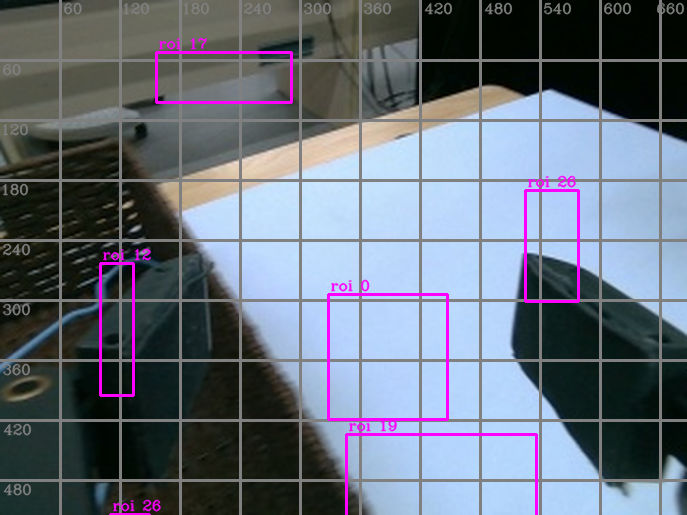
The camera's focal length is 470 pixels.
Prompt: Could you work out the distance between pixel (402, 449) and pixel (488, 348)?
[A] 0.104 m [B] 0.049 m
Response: A

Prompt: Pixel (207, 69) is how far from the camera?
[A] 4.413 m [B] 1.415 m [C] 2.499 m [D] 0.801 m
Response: B

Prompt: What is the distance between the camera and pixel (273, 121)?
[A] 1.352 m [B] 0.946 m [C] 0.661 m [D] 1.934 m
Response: D

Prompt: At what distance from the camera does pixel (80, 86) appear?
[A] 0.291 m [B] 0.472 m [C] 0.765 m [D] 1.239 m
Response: D

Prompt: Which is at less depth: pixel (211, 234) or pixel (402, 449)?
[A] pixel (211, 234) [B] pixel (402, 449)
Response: B

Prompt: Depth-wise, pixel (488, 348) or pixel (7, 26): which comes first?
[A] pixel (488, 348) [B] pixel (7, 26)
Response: A

